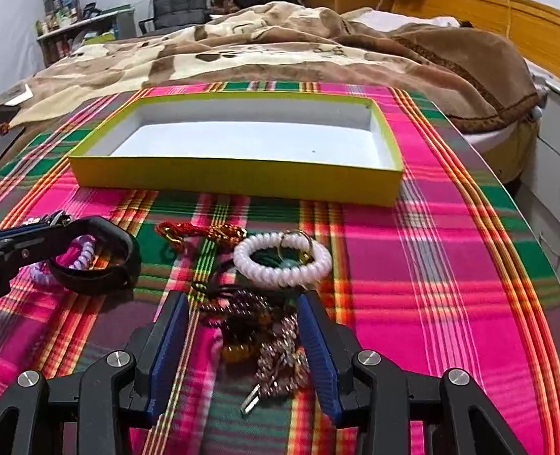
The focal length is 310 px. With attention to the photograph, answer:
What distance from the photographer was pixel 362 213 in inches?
8.80

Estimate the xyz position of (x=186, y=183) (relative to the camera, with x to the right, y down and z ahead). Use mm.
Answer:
(-72, -34, 233)

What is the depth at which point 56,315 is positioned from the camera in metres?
0.149

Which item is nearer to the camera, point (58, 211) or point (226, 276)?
point (226, 276)

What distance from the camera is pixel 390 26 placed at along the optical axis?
122.2 cm

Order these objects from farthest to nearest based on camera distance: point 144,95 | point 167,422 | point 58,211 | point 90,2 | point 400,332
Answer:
1. point 90,2
2. point 144,95
3. point 58,211
4. point 400,332
5. point 167,422

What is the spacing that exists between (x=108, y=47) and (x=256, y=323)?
1.611 m

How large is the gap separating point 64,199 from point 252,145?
18.8cm

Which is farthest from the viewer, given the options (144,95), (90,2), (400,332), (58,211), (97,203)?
(90,2)

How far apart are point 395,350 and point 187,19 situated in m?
2.601

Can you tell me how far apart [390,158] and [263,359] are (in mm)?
188

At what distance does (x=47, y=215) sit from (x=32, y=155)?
177mm

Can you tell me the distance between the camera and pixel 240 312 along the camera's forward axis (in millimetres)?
140

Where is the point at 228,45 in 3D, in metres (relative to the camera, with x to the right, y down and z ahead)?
(-0.171, -0.658, 0.979)

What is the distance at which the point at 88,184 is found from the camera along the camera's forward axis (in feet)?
0.805

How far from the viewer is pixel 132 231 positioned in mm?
207

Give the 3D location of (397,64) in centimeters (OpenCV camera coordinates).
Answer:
(37.3, -49.0, 81.1)

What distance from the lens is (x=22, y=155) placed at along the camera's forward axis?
0.308m

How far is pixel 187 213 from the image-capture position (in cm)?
22.2

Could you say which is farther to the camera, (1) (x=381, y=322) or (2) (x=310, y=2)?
(2) (x=310, y=2)

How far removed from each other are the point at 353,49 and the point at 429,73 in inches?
11.54

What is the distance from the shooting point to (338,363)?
0.079m

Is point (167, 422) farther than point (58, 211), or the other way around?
point (58, 211)
